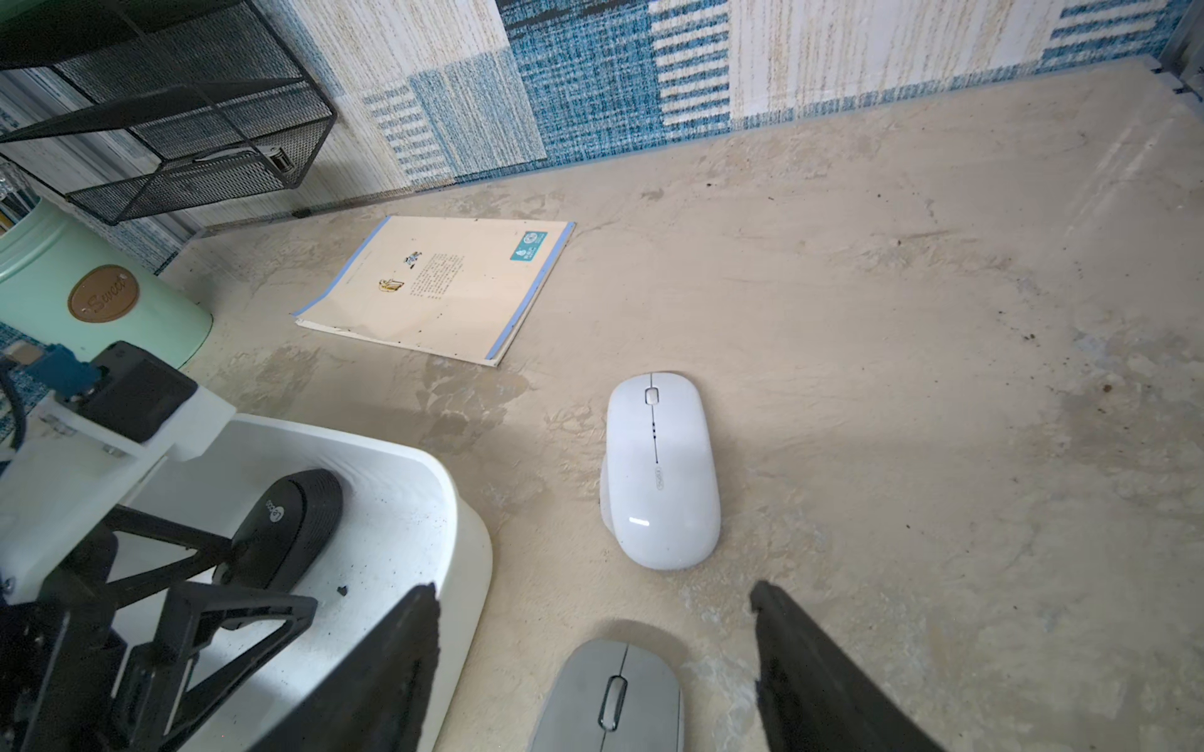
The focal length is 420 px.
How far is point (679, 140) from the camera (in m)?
0.479
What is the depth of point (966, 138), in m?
0.341
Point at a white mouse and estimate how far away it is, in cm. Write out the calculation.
Location: (658, 463)
Edges: (648, 374), (666, 569)
Apparent span = √((666 − 648)² + (569 − 374)²) = 196 px
Actual span ≈ 10.9 cm
Distance = focal length × actual span / apparent span = 420 × 10.9 / 196 = 23.4 cm
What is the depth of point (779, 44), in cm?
39.7
